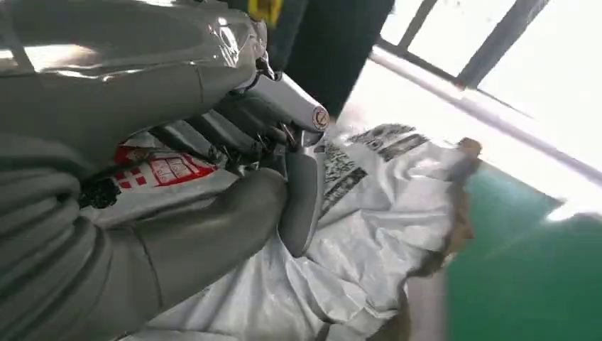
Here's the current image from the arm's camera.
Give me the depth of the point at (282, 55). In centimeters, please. Close to 16.9cm.
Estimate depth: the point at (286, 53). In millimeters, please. I'd say 168mm.
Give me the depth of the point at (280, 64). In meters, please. It's roughly 0.173m from the lens.
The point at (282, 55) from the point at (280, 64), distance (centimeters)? Estimated: 0.6cm.
